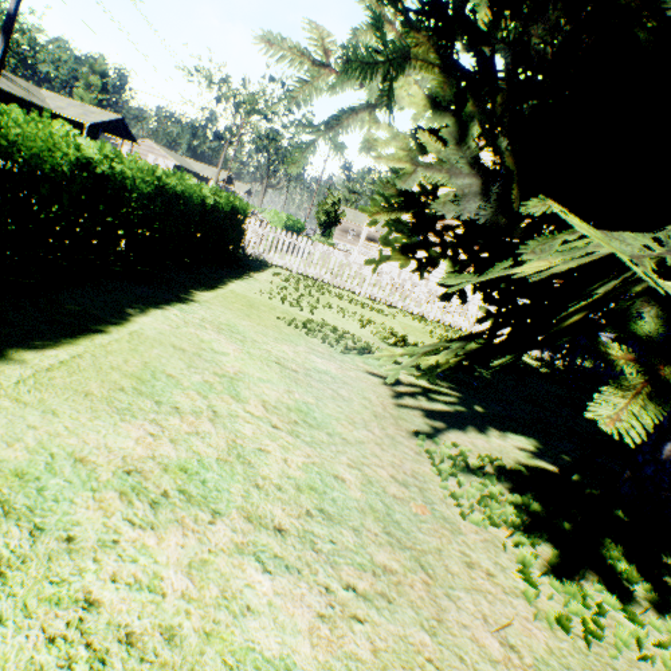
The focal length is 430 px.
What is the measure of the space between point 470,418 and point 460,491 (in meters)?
2.40

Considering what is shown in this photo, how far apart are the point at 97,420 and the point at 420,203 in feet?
12.6

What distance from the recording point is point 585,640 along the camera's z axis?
8.93ft

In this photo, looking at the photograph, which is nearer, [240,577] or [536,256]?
[240,577]

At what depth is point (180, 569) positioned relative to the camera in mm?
2078

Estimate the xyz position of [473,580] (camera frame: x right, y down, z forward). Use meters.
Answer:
(0.83, 1.48, 2.86)

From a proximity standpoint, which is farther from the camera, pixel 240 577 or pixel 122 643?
pixel 240 577

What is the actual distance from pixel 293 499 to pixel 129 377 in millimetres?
1784

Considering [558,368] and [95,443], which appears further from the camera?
[558,368]

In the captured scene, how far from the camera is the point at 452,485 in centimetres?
398

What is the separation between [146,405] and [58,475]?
1.01 m

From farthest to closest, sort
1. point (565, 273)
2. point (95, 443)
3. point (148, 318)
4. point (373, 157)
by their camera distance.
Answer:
point (148, 318)
point (373, 157)
point (565, 273)
point (95, 443)

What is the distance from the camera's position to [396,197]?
4.84 m

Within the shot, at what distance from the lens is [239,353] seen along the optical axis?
5154 millimetres

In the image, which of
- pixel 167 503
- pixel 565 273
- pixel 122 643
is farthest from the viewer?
pixel 565 273

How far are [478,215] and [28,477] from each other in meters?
4.59

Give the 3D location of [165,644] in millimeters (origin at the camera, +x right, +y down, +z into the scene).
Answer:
(-672, 1198, 1745)

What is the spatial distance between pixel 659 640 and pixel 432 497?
58.1 inches

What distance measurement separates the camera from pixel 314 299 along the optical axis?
10.7m

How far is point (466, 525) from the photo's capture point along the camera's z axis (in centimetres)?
343

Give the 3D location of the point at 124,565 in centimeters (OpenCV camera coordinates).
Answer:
(-97, 103, 198)

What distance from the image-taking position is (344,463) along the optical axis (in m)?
3.61

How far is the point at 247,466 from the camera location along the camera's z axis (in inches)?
120
